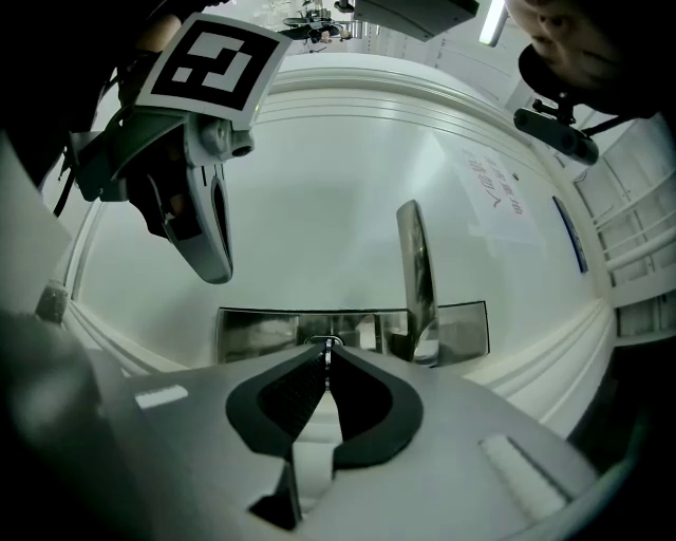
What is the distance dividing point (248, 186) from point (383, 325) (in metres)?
0.279

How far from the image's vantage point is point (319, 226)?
20.0 centimetres

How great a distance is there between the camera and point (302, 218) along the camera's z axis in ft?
0.669

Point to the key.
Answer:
(329, 341)

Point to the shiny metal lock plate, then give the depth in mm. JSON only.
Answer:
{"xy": [255, 333], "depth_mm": 155}

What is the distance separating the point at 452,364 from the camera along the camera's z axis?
0.470ft

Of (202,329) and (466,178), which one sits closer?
(202,329)

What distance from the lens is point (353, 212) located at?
207 mm

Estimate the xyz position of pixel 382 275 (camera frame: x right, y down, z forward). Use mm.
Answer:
(54, 9, 181)

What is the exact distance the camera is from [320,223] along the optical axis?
20.1cm

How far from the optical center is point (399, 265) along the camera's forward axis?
0.185 metres

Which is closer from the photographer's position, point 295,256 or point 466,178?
point 295,256

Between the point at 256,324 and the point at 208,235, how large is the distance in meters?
0.110

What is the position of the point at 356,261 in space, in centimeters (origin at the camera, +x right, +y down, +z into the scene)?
(2.4, -0.7, 18.6)

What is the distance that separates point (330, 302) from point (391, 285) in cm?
7.2

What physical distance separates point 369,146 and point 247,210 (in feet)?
0.802

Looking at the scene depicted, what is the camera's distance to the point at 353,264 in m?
0.185

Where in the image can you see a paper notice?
[496,196]

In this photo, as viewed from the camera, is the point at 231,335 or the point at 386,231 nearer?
the point at 231,335

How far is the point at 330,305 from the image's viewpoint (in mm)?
170
